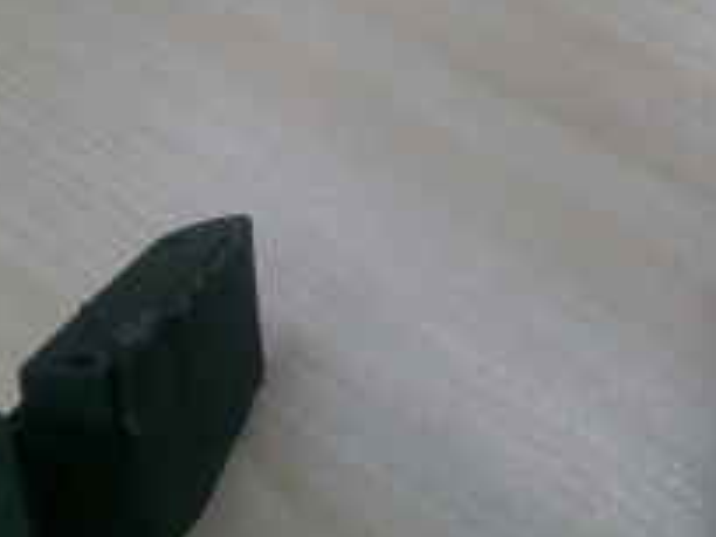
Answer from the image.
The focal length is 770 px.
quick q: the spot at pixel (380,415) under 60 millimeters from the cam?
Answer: No.
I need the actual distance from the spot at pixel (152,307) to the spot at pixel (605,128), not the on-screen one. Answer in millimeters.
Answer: Approx. 78 millimeters.
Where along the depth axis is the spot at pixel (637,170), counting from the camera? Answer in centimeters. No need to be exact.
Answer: Approx. 11 centimeters.
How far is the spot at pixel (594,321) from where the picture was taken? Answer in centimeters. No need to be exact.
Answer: Approx. 10 centimeters.
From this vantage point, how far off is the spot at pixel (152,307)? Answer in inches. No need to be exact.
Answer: Approx. 3 inches.
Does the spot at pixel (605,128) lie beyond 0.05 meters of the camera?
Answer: Yes.
